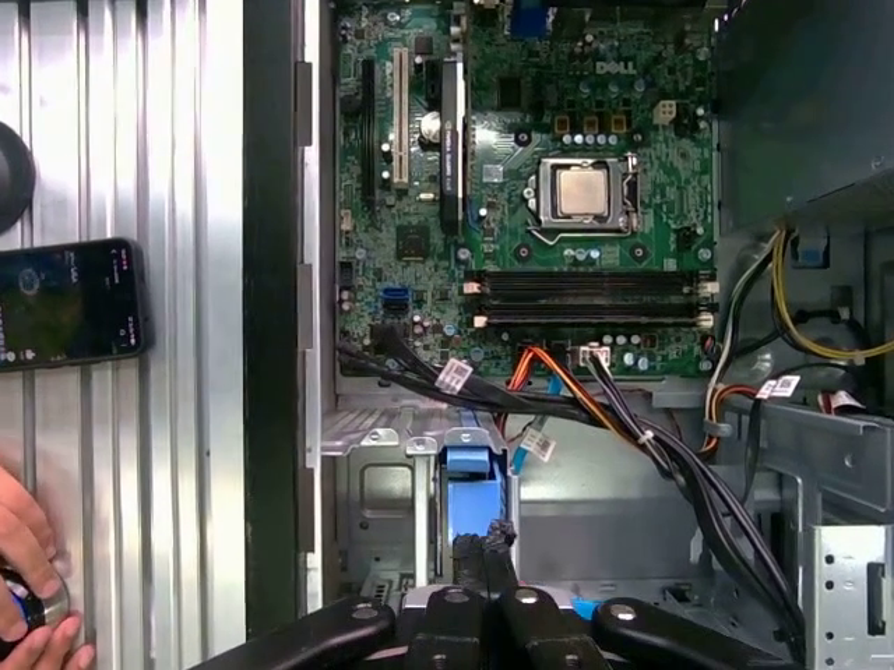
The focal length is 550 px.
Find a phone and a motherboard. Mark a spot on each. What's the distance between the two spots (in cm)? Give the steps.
Phone: pixel (73, 299), depth ≈ 35.9 cm
Motherboard: pixel (525, 150), depth ≈ 35.8 cm
Offset across the image ≈ 31.2 cm
Depth offset = 35.9 − 35.8 = 0.1 cm
Straight-line distance = √(offset across the image² + depth offset²) = √(31.2² + 0.1²) = 31.2 cm
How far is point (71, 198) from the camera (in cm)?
37.1
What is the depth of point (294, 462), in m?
0.200
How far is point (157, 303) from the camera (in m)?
0.371
